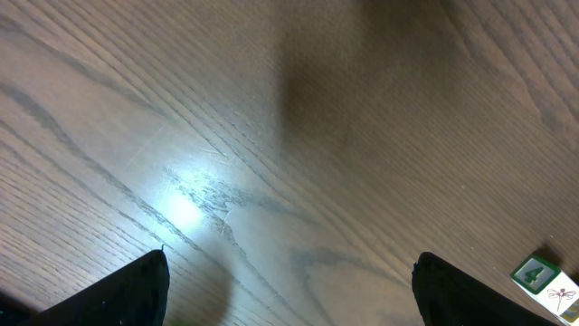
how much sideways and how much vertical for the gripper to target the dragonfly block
0.210 m to the right, then 0.122 m down
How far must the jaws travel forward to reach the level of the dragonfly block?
about 0.104 m
